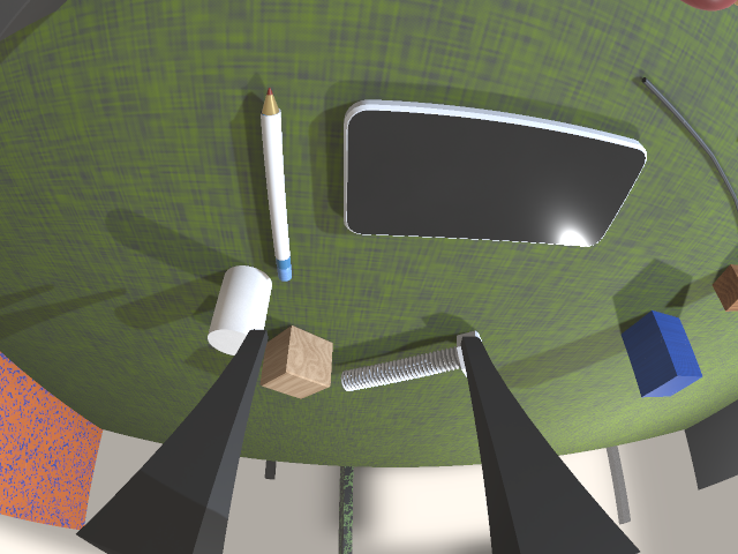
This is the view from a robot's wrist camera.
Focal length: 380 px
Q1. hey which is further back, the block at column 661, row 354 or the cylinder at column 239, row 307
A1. The block is more distant.

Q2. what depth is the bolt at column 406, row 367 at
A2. It's about 12.1 inches away.

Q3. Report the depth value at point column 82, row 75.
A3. 4.9 inches or so.

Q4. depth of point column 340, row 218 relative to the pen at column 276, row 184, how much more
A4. 1.2 inches more distance.

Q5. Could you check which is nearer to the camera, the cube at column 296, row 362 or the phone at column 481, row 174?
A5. The phone sits closer.

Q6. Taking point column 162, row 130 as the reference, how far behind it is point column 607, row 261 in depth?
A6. Point column 607, row 261 is 2.9 inches farther back.

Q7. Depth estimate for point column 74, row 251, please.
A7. Roughly 8.6 inches from the viewpoint.

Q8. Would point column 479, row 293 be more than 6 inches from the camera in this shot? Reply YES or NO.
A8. YES

